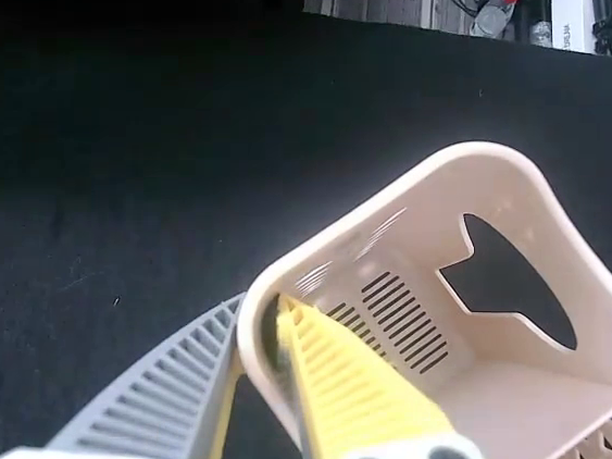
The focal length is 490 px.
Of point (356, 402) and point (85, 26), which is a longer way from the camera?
point (85, 26)
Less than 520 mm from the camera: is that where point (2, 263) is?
Yes
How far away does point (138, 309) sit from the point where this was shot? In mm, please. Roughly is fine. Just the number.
242
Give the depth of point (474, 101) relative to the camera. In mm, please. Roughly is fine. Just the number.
281
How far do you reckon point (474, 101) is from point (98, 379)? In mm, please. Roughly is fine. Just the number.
244
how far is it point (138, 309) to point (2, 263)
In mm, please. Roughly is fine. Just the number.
71
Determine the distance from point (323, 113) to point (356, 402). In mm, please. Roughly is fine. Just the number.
206
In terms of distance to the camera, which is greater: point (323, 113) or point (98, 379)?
point (323, 113)
